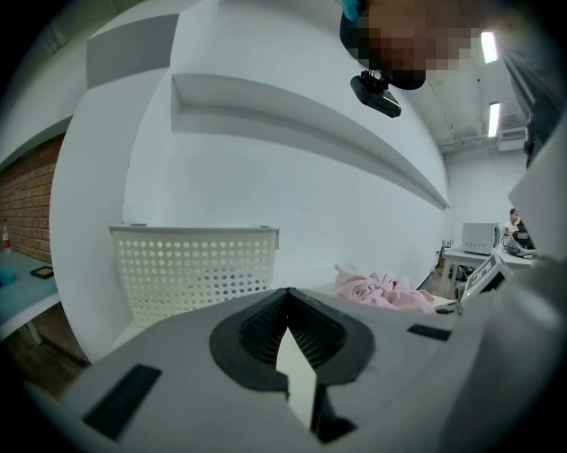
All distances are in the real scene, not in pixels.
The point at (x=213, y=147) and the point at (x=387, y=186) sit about 116 cm from each other.
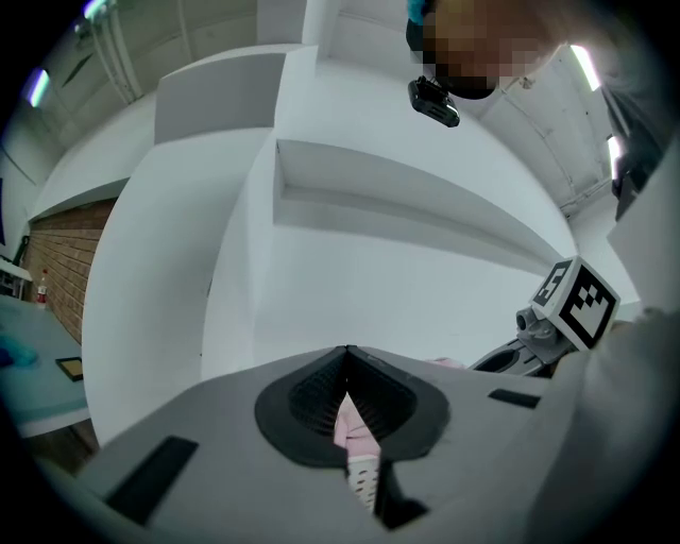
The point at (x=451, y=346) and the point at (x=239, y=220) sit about 64 cm from each other.
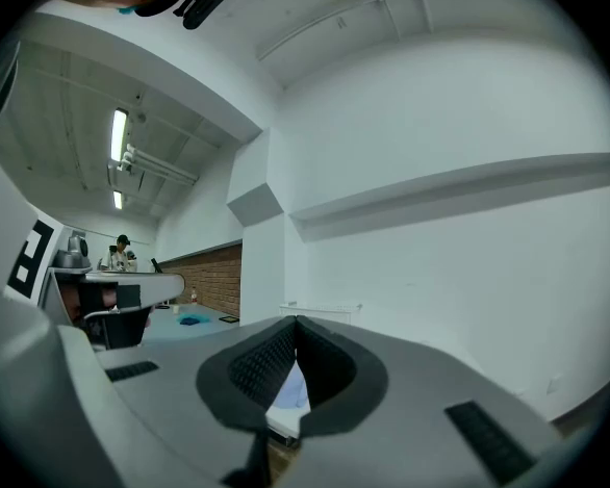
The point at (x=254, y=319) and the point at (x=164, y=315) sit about 86 cm from each other.
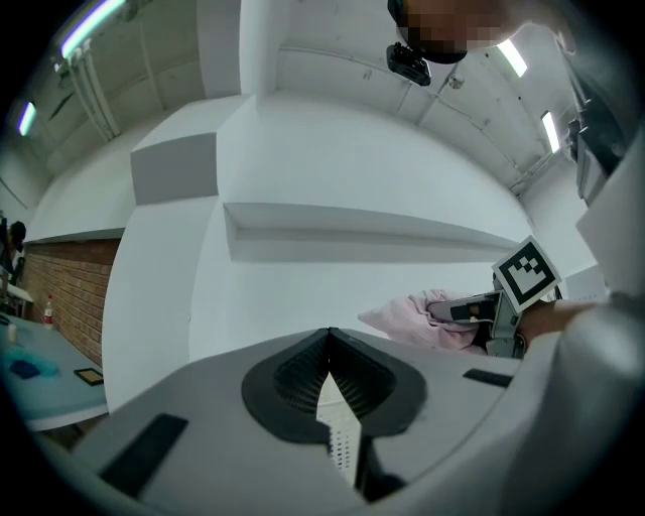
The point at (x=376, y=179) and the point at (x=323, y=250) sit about 39 cm from each other.
